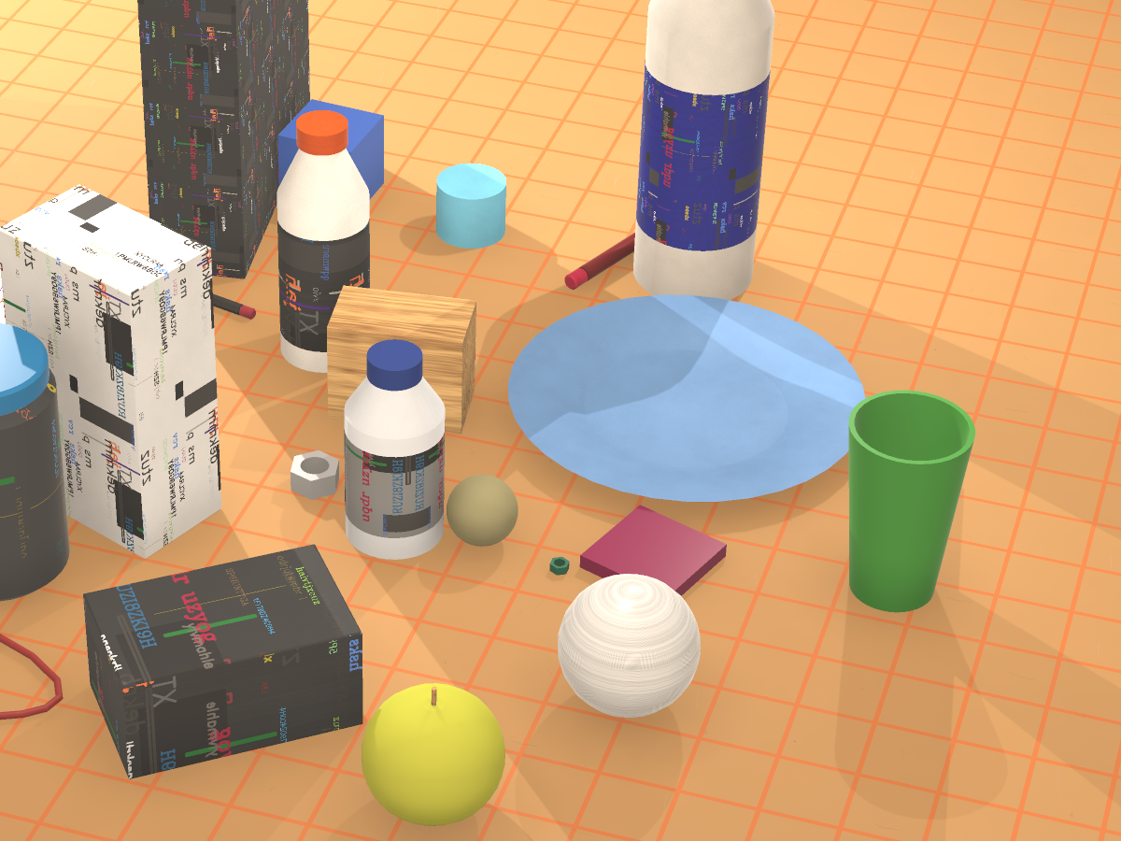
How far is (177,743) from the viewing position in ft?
4.809

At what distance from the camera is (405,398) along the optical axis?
1.571 metres

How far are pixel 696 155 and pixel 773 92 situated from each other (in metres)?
0.302

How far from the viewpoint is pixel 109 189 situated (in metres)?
1.925

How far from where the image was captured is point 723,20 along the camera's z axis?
67.95 inches

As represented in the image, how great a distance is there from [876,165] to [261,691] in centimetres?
70.2

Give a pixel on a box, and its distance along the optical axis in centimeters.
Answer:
[223,660], 145.0 centimeters

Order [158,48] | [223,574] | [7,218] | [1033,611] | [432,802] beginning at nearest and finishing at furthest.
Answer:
[432,802] < [223,574] < [1033,611] < [158,48] < [7,218]

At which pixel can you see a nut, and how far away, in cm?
[559, 565], 161.9 cm

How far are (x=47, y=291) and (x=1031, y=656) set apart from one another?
1.836 ft

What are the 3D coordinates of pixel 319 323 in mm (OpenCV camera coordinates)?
(-143, -57, 1742)

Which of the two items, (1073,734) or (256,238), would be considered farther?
(256,238)

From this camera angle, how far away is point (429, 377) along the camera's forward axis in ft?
5.565

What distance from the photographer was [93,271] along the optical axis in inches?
60.05

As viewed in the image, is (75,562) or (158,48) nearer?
(75,562)

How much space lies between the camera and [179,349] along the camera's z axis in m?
1.562

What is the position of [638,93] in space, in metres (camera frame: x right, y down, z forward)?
(0.055, -0.229, 2.053)

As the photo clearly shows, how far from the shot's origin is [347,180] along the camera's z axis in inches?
66.98

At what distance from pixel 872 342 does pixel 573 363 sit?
0.191 metres
